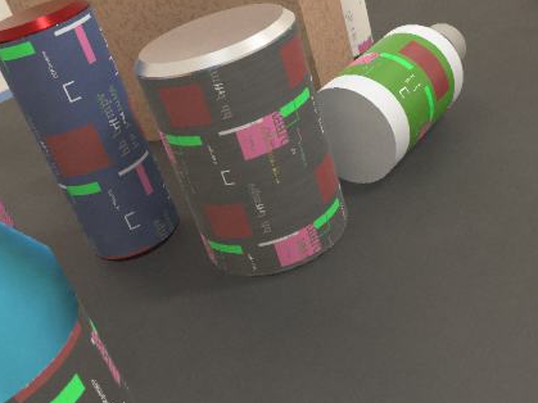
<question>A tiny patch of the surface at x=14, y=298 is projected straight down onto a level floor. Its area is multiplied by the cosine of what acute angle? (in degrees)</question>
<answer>60 deg</answer>
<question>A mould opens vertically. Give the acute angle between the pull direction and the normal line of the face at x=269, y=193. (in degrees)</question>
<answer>90 deg</answer>
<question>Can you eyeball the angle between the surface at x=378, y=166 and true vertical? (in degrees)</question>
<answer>0 deg</answer>
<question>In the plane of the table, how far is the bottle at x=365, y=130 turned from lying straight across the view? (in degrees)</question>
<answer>53 deg</answer>
